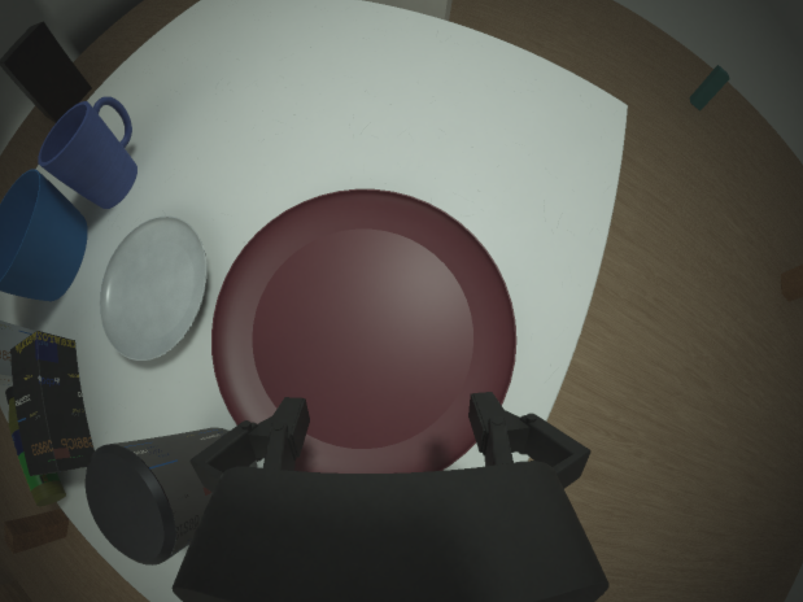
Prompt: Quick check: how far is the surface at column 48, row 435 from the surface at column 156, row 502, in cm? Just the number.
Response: 20.6

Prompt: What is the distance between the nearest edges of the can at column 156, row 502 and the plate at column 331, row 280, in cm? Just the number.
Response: 1.1

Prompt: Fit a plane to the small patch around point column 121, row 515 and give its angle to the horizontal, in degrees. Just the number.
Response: 0

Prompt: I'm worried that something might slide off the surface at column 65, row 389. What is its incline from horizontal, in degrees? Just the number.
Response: 90

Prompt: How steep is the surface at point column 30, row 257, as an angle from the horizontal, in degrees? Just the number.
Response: 87

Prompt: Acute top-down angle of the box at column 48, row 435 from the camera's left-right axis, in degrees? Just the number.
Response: 69

